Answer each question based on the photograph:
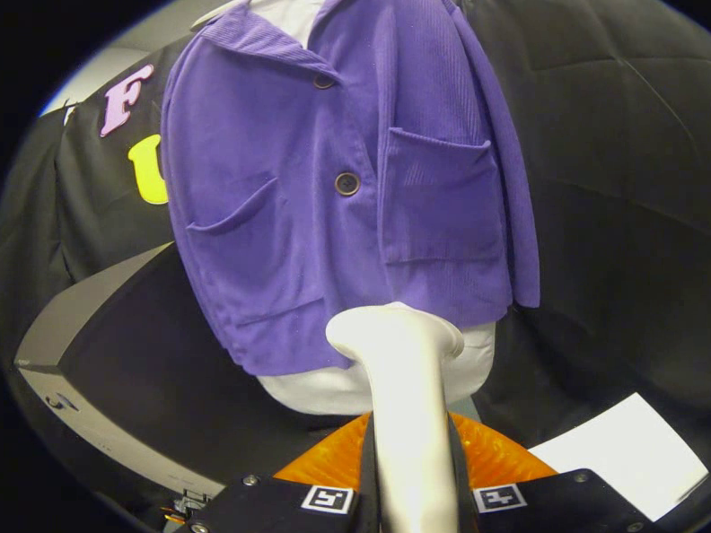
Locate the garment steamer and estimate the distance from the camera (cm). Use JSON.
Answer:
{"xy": [406, 404], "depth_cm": 11.4}

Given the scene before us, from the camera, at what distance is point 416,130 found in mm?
245

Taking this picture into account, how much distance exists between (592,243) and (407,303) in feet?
1.81

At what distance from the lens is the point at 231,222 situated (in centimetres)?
28.9

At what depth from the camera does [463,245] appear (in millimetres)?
284

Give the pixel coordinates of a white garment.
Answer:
[361,386]

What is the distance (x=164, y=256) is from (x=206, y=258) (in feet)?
0.49

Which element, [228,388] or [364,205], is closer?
[364,205]

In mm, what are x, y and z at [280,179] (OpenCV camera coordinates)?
(-78, -101, 280)

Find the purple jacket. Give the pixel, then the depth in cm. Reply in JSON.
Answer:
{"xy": [334, 188], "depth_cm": 26.6}

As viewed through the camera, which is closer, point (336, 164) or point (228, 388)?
point (336, 164)

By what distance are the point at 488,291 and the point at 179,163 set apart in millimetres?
397

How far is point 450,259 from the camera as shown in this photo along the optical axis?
0.952ft

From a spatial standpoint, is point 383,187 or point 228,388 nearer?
point 383,187

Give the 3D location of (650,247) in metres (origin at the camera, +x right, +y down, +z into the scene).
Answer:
(0.548, -0.062, 0.347)

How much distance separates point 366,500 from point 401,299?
224 mm

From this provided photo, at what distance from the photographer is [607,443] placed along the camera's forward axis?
256 mm

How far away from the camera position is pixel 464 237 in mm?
280

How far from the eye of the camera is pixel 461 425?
10.9 cm

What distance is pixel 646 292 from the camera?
0.36 m
